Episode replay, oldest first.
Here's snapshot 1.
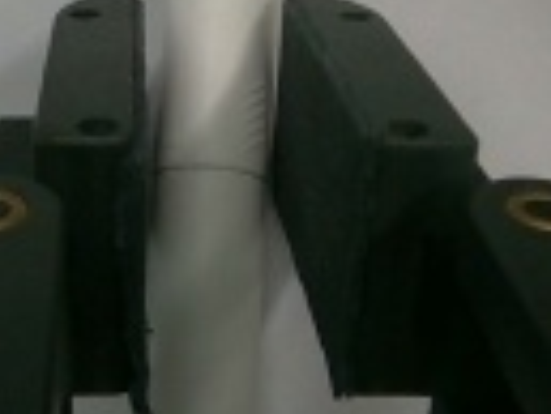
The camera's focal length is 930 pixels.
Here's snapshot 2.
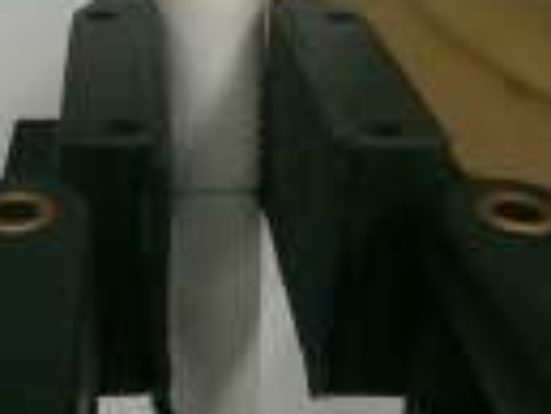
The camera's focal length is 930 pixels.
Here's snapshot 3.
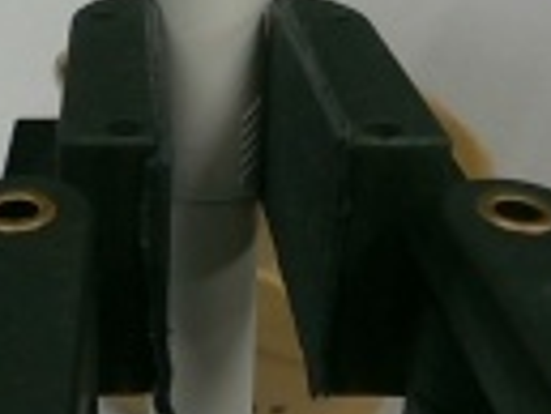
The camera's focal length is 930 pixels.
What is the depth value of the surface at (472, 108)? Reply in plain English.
The distance between the lens and the surface at (472, 108) is 0.319 m.
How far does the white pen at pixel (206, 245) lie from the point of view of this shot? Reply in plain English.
Measured from the camera, the white pen at pixel (206, 245) is 0.104 m away.
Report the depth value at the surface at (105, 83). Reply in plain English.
Relative to the camera, the surface at (105, 83) sits at a depth of 0.077 m.
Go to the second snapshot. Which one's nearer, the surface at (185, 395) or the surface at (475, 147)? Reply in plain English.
Between the surface at (475, 147) and the surface at (185, 395), the nearer to the camera turns out to be the surface at (185, 395).
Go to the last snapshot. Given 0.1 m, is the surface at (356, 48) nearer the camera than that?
Yes.
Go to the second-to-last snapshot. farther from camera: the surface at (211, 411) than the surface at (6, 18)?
No.
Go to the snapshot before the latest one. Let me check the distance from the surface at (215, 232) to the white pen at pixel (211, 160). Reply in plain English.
Between the surface at (215, 232) and the white pen at pixel (211, 160), the distance is 0.008 m.
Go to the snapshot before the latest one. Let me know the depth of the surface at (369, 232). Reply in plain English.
The distance between the camera and the surface at (369, 232) comes out to 0.080 m.
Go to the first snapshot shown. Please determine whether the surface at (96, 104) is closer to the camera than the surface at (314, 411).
Yes.
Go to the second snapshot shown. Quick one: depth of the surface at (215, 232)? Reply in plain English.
The camera sees the surface at (215, 232) at a depth of 0.101 m.
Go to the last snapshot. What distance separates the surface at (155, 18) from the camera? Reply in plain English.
The camera sees the surface at (155, 18) at a depth of 0.089 m.
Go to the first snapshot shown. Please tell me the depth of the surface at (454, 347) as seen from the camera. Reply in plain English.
The range from the camera to the surface at (454, 347) is 0.077 m.
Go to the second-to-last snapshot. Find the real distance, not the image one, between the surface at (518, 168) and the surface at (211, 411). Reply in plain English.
Measured point to point, the surface at (518, 168) and the surface at (211, 411) are 0.065 m apart.
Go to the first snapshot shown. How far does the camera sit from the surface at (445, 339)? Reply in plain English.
From the lens, the surface at (445, 339) is about 0.079 m away.
